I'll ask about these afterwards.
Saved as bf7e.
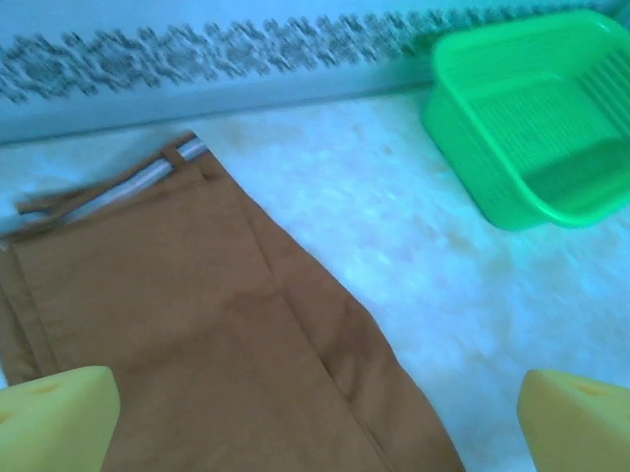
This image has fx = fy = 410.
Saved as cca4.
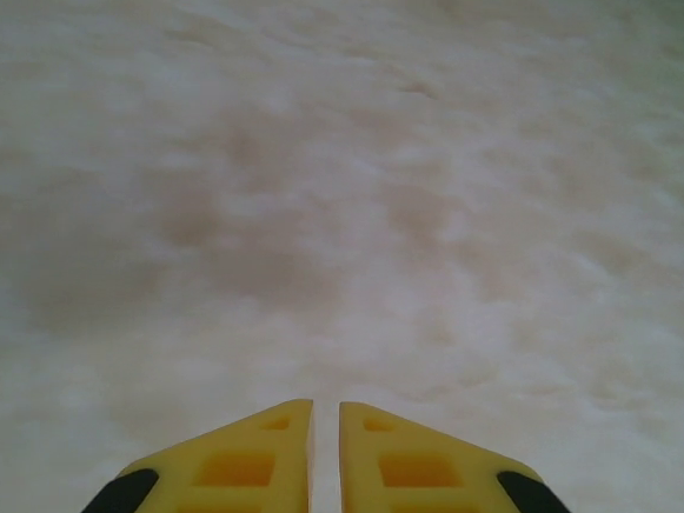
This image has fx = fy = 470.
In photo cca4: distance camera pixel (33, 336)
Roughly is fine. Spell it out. Twenty-two centimetres
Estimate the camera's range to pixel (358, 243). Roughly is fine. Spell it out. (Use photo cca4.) Twenty-seven centimetres
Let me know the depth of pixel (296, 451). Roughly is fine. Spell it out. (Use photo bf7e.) Thirty-three centimetres
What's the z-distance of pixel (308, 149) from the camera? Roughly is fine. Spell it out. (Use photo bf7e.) Forty-eight centimetres
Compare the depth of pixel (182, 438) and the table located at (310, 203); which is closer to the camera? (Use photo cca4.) Pixel (182, 438)
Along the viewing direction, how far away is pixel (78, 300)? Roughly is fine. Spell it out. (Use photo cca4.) Twenty-three centimetres
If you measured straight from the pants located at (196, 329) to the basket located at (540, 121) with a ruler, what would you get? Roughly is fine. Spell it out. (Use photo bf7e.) Fifty-six centimetres
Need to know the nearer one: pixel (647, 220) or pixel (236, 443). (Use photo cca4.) Pixel (236, 443)
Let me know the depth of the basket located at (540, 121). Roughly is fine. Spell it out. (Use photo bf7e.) Sixty centimetres
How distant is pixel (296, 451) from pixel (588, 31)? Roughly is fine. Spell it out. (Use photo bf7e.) Sixty-nine centimetres
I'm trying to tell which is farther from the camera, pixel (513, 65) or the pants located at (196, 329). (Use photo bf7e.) Pixel (513, 65)
